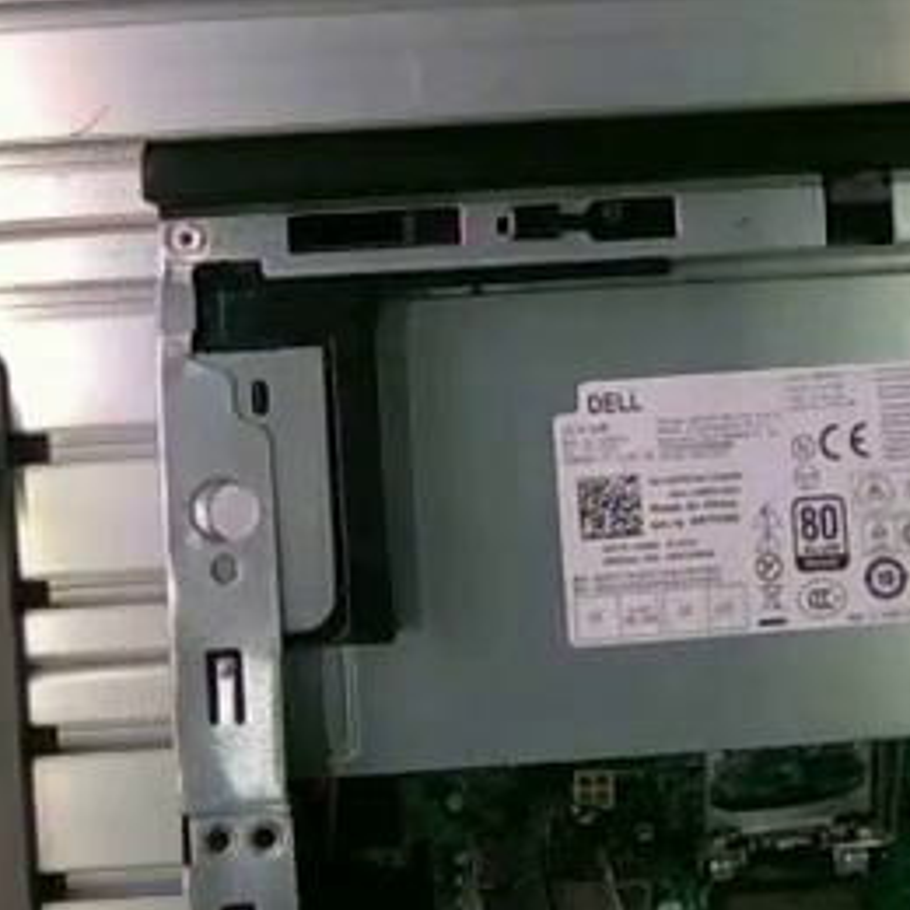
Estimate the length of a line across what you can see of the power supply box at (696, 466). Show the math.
Physical size ≈ 7.7 cm
Opposite edges: (683, 269), (716, 744)
Size in the image = √((716 − 683)² + (744 − 269)²) = 476 px
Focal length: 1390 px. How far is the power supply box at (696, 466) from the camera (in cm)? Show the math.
Depth = focal length × physical size / size in the image = 1390 × 7.7 / 476 = 22.5 cm
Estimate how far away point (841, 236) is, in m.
0.218
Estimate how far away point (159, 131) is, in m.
0.383
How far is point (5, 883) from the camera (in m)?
0.368
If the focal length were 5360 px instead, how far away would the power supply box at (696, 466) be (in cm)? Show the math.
Depth = focal length × physical size / size in the image = 5360 × 7.7 / 476 = 86.7 cm
